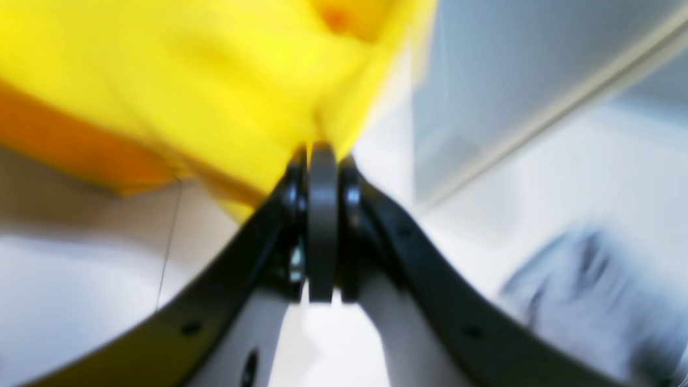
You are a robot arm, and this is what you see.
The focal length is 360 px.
[request] Quick one: point (441, 205) or point (122, 274), which is farther out from the camera?
[reply] point (441, 205)
[request] Report the depth value at point (622, 302). (Unit: cm) Digits only.
[reply] 49.1
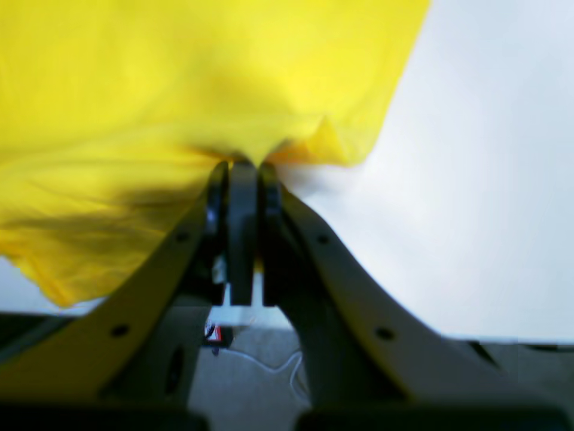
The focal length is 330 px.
[request] Report the depth value at point (421, 249). (Unit: cm) Digits only.
[reply] 20.9
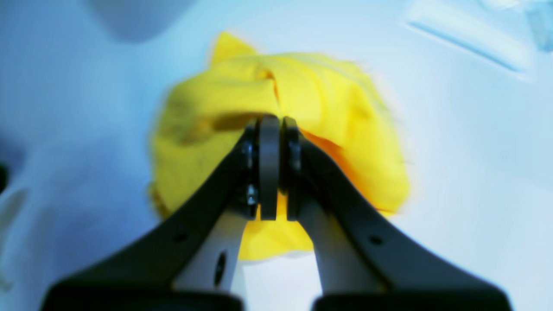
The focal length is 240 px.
[request] Report the depth value at point (51, 38). (Unit: cm) Digits only.
[reply] 27.9
